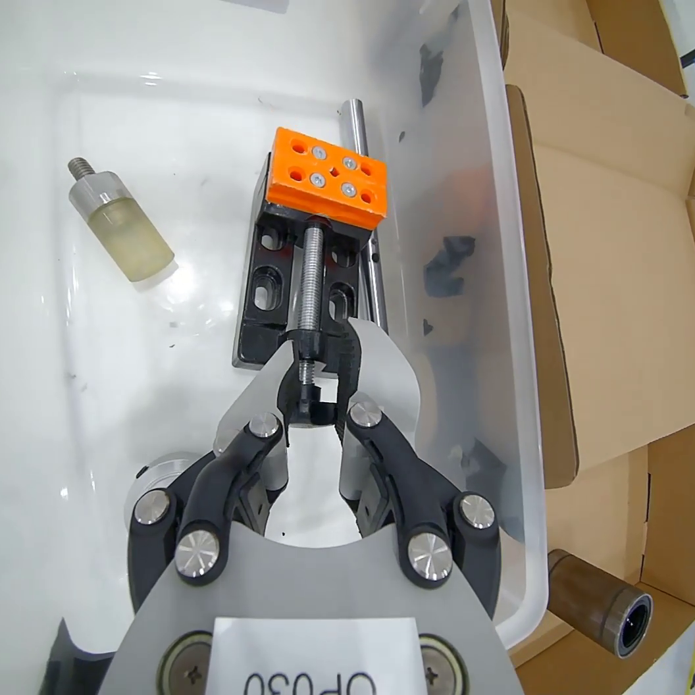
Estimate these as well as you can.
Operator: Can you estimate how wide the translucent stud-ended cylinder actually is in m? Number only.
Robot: 0.024
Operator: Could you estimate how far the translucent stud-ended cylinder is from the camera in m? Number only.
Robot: 0.144
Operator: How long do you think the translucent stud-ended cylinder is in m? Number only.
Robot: 0.064
